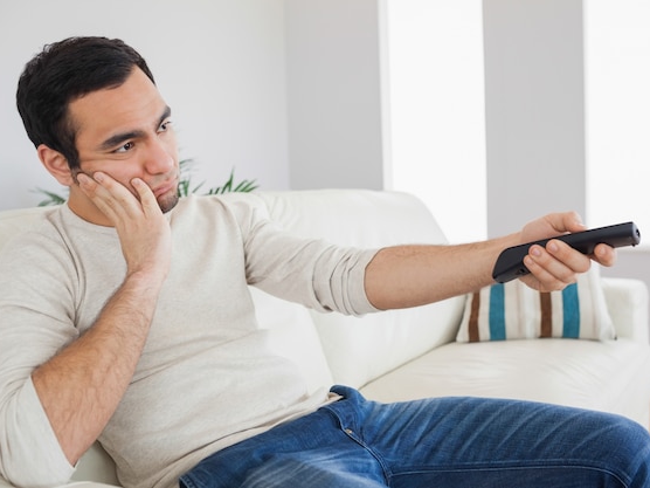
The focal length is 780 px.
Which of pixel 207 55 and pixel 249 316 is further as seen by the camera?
pixel 207 55

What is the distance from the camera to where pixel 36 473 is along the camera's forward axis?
1.04 m

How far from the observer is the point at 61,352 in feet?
3.70

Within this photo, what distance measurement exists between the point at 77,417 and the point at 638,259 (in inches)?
126

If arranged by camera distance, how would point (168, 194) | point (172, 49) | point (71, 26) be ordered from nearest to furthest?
point (168, 194), point (71, 26), point (172, 49)

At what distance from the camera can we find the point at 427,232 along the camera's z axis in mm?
2833

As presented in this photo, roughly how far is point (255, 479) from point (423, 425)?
13.6 inches

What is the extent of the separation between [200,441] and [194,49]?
2602 millimetres

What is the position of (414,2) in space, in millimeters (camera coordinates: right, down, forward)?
(493, -1328, 4293)

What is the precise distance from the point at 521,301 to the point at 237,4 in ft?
7.06

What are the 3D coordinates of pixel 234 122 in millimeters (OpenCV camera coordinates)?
(-445, -597, 3830)

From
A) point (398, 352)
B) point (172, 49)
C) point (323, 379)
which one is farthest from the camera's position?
point (172, 49)

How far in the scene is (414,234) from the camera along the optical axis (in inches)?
107

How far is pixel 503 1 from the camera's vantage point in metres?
3.82

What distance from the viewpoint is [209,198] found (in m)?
1.61

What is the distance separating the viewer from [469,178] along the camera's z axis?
424 cm

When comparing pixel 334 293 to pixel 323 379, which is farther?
pixel 323 379

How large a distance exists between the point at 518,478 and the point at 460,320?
5.15 ft

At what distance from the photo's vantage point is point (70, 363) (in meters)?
1.10

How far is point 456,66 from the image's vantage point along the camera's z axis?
426 centimetres

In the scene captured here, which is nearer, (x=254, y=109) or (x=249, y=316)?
(x=249, y=316)

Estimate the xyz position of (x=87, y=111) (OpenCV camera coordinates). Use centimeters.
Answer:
(-41, -23, 134)

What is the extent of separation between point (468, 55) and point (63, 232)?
327 centimetres
